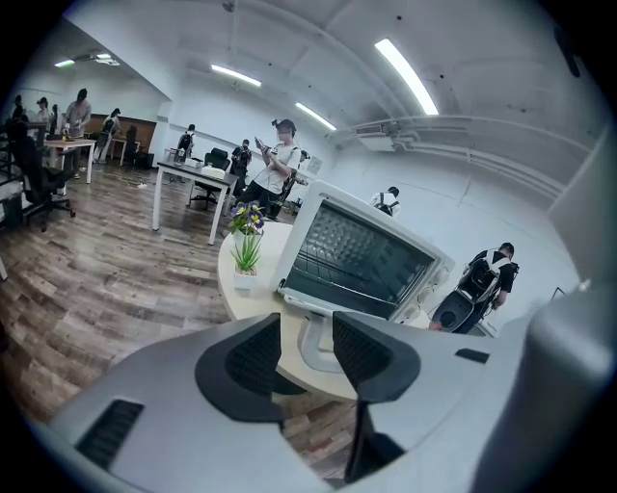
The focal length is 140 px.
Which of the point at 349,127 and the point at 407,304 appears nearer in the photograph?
the point at 407,304

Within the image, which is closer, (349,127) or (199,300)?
(199,300)

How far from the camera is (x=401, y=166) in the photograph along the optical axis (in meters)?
2.91

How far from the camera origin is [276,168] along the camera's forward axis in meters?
1.54

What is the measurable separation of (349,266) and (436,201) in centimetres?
296.1

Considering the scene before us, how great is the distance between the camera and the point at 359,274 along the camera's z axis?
551 mm

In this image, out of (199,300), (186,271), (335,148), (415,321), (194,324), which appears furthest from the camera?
(335,148)

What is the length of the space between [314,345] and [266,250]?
0.36m

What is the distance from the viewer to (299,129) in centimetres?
398.0

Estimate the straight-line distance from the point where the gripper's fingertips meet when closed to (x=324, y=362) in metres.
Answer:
0.20

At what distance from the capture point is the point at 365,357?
0.229 feet

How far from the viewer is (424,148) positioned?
2.18 metres

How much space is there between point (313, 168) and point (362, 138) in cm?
198.2

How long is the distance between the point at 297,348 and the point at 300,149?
1849mm

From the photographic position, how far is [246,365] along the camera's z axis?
0.213 feet

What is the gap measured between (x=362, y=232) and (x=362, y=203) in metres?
0.29

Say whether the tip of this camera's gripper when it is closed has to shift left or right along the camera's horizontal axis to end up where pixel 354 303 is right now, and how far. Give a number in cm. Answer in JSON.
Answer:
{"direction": "right", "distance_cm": 11.7}

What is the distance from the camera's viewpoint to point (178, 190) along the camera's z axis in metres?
2.37

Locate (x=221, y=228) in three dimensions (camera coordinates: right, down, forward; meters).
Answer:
(-1.255, -0.218, 1.935)

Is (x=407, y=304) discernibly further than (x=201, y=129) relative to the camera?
No

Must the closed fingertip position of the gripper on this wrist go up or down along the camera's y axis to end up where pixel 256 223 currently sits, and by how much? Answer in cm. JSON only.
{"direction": "up", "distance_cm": 11.0}

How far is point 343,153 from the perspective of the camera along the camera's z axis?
15.696ft

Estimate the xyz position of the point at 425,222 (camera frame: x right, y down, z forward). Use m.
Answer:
(2.259, -0.398, 2.326)

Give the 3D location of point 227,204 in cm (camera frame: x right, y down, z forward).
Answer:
(-151.0, -73.6, 248.6)

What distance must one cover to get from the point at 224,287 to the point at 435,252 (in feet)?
1.60

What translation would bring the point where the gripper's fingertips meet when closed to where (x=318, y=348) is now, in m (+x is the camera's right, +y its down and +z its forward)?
(0.013, 0.149, 0.136)

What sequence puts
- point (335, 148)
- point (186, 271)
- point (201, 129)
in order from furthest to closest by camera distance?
1. point (335, 148)
2. point (201, 129)
3. point (186, 271)
